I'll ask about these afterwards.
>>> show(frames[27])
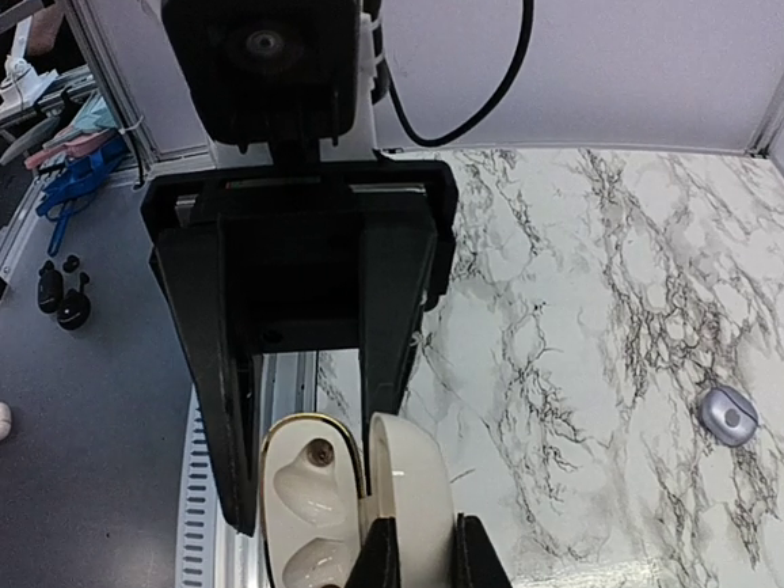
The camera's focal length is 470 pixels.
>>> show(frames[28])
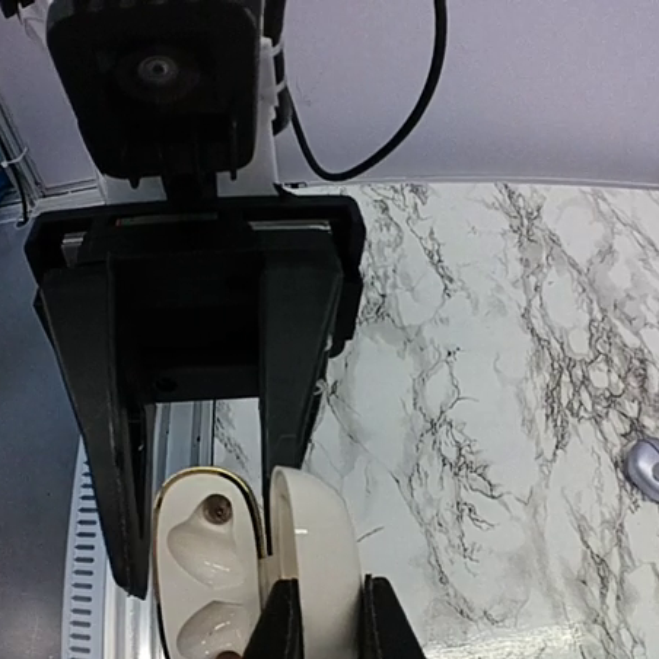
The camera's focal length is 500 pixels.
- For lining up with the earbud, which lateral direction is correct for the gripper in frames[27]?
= right
